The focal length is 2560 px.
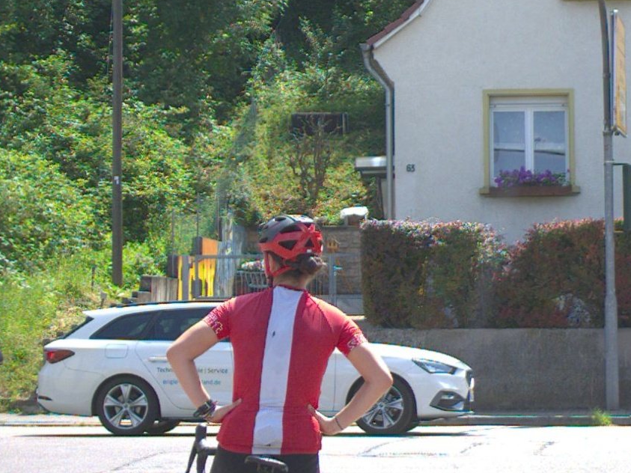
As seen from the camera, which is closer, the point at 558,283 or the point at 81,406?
the point at 81,406

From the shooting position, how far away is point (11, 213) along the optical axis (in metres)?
40.1

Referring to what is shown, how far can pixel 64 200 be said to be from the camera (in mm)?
41993

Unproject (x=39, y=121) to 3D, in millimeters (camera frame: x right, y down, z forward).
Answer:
(-5758, -2380, 53666)

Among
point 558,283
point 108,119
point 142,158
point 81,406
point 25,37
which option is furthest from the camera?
point 25,37

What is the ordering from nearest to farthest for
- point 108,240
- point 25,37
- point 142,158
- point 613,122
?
point 613,122
point 142,158
point 108,240
point 25,37

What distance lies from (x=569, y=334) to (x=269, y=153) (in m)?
24.6

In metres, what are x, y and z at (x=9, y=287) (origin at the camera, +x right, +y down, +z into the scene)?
(-4.45, 0.74, 37.29)

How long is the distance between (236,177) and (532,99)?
2085 cm

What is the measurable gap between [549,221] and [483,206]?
1.03m

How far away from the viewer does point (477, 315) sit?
111 ft

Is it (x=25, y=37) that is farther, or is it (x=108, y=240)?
(x=25, y=37)

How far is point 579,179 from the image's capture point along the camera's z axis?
38.7 metres

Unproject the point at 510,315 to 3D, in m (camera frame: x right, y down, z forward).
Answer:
(2.56, 1.04, 33.71)

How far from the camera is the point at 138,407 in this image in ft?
87.9

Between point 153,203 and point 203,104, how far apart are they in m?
7.24

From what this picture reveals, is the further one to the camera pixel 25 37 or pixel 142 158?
pixel 25 37

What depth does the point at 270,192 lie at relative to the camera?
5451cm

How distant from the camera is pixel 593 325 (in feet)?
111

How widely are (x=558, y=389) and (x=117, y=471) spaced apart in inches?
551

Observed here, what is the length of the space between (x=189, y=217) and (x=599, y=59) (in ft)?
53.0

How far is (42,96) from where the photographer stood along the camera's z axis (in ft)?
191

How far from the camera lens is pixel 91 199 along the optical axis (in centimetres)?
4752
